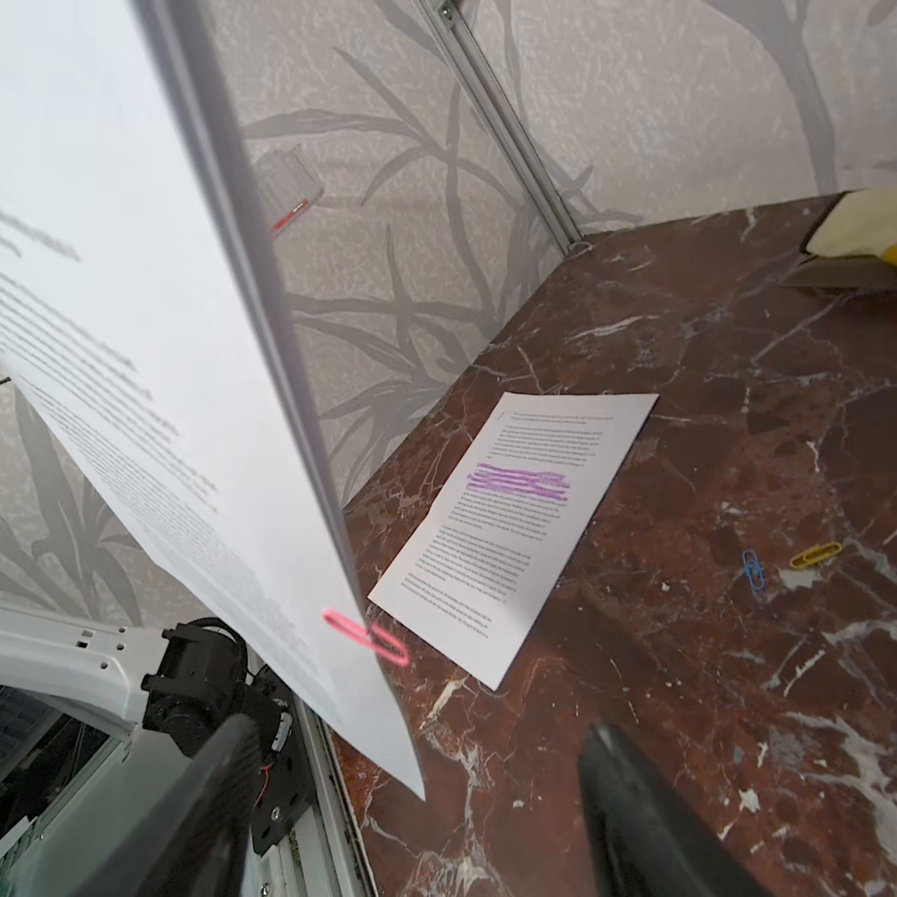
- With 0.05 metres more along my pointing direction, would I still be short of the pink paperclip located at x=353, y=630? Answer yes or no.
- No.
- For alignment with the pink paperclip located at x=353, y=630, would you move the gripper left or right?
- Left.
